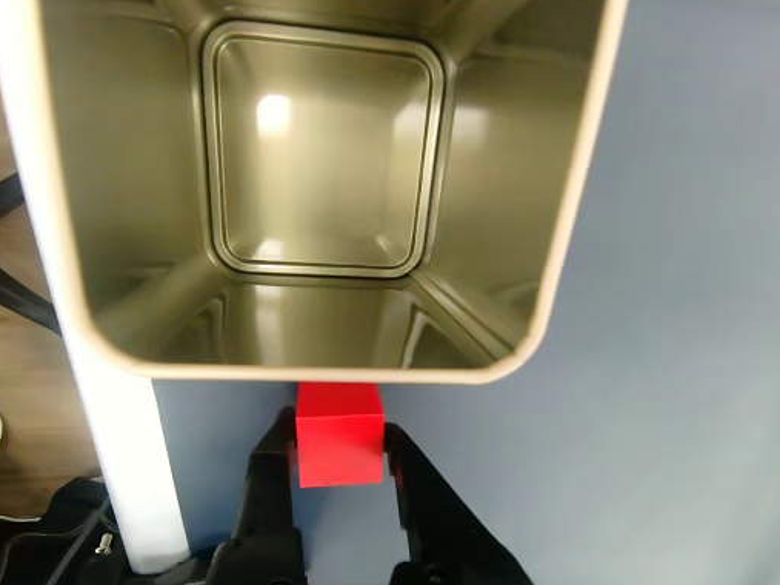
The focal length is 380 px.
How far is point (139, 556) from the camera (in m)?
0.174
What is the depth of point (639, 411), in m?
0.198
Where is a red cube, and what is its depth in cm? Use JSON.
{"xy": [340, 436], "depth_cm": 13.5}
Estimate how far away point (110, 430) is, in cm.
15.6
